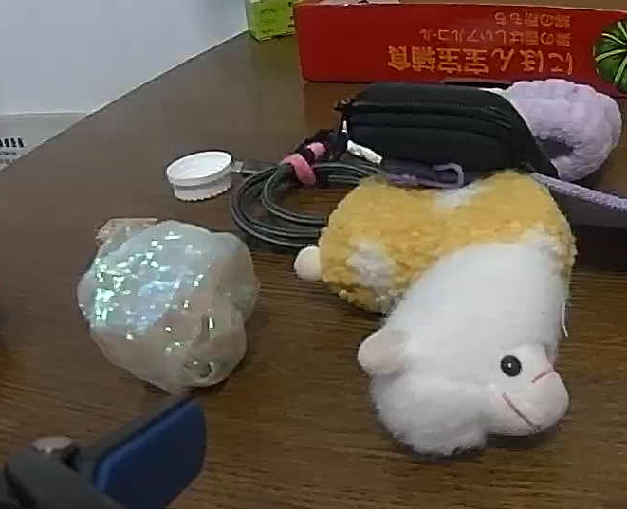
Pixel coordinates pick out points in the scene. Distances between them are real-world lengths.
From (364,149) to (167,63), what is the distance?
881 millimetres

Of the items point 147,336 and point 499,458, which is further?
point 147,336

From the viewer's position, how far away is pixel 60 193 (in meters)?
0.47

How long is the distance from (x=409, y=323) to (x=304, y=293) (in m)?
0.11

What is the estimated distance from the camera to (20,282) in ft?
1.20

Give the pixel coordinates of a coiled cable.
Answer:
(284, 198)

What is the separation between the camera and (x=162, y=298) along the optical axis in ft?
0.80

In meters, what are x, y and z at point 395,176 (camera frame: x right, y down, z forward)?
(0.032, -0.031, 0.277)

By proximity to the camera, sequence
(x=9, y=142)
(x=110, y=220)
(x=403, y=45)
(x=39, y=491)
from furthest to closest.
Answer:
(x=9, y=142), (x=403, y=45), (x=110, y=220), (x=39, y=491)

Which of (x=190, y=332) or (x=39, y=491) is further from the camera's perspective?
(x=190, y=332)

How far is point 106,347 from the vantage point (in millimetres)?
252

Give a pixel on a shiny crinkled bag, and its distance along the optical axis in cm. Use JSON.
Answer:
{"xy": [171, 300], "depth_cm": 24.2}

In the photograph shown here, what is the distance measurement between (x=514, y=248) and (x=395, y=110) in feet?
0.23

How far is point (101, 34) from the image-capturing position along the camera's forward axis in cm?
110.2

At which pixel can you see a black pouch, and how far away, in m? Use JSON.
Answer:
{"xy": [435, 120], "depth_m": 0.254}

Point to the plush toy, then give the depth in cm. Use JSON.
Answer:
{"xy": [455, 300], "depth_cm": 21.6}

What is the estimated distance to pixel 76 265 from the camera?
0.37 m

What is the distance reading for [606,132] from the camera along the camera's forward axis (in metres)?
0.35

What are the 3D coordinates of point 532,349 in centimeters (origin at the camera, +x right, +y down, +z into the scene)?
(6.6, 2.9, 20.5)

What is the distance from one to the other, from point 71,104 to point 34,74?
102mm

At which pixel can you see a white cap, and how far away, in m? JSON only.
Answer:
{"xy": [198, 174], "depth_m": 0.413}

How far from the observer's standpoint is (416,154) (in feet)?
0.87
